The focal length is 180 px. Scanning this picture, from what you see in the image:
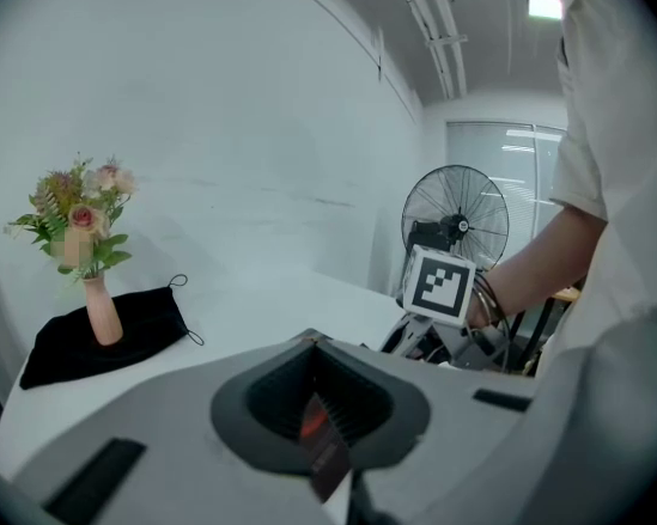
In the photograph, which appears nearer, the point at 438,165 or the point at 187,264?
the point at 187,264

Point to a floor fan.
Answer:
(455, 220)

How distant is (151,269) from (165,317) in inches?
7.07

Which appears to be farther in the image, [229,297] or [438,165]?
[438,165]

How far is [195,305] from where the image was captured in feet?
1.287

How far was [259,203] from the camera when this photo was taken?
1.706 ft

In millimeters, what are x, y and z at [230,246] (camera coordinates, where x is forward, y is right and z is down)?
(487, -288, -44)

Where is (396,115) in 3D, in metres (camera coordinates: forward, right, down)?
(1.139, 0.561, -1.163)

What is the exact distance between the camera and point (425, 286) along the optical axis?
0.173m

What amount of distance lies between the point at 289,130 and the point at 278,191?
0.737ft

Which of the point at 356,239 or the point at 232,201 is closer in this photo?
the point at 232,201

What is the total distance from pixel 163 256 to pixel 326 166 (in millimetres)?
664

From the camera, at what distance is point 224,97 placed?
337 mm

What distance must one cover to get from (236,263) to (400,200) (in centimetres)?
140.2

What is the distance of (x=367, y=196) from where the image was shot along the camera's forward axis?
39.96 inches

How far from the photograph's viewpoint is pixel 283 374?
7.6 centimetres

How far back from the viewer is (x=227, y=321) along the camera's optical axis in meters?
0.362

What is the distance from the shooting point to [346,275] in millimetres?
1017
